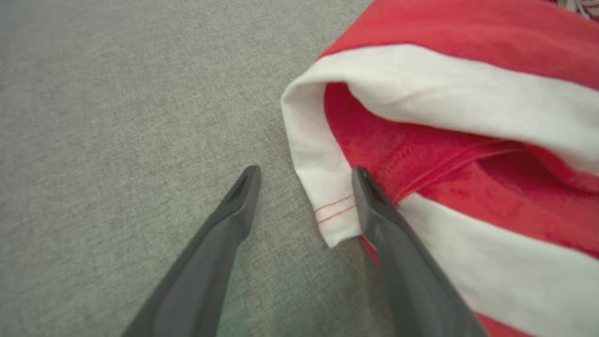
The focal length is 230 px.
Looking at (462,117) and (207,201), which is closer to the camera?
(462,117)

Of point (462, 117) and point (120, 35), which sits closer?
point (462, 117)

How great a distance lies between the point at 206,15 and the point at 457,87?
0.536 feet

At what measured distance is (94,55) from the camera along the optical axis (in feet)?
0.428

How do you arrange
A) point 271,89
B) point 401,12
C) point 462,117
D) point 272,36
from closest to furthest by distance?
point 462,117
point 401,12
point 271,89
point 272,36

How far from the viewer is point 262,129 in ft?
0.380

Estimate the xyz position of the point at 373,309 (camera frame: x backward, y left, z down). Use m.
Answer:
(-0.088, -0.029, 0.058)

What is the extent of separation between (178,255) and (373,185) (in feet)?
0.264

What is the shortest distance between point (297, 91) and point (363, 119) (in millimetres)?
30

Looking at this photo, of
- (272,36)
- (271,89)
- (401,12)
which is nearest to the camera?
(401,12)

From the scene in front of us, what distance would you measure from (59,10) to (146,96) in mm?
123

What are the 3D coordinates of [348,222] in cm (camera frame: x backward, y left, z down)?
(-9.6, -2.1, 2.6)

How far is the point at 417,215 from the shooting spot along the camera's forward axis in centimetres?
8.2

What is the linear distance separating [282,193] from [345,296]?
0.048m

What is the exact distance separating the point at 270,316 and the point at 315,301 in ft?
0.057

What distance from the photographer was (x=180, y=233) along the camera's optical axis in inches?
3.57

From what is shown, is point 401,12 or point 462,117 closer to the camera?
point 462,117

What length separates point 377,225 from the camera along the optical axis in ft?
0.251

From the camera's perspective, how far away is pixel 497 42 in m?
0.081

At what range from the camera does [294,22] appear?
160 mm

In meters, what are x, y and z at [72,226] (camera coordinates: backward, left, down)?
(-0.087, 0.091, 0.026)

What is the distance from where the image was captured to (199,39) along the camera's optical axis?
14.4 centimetres

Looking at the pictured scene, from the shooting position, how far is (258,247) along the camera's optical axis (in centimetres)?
9.2
